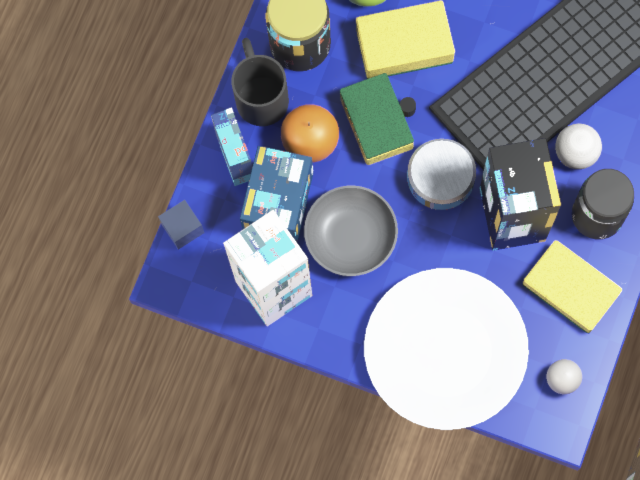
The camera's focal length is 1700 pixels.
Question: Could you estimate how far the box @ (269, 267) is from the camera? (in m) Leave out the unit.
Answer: 1.92

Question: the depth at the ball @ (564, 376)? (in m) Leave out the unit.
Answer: 2.04

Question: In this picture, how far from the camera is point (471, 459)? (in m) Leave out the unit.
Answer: 2.83

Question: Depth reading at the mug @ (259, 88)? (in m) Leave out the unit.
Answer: 2.18

